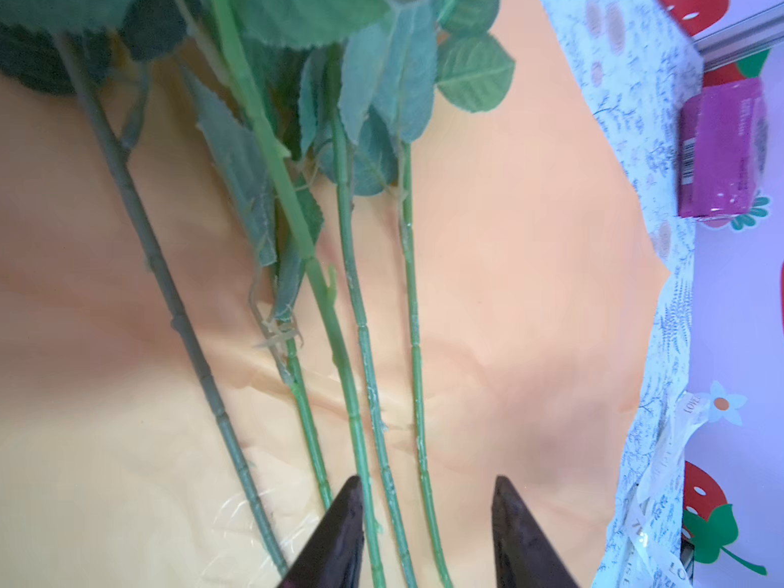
What is the up/down distance the TCP must travel in the tool frame to align with the stem near <83, 86>, in inches? Up 3.8 inches
How far forward along the gripper's axis does the stem near <83, 86> sit relative to the gripper's fingertips, in inches? Approximately 1.9 inches
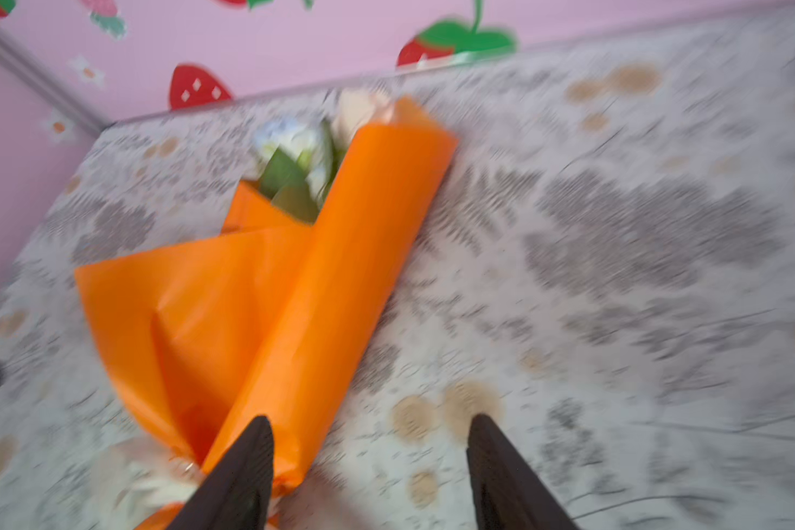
How far forward along the gripper's axis does the orange wrapping paper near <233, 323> sit relative to the gripper's fingertips, in inches? Approximately 6.2 inches
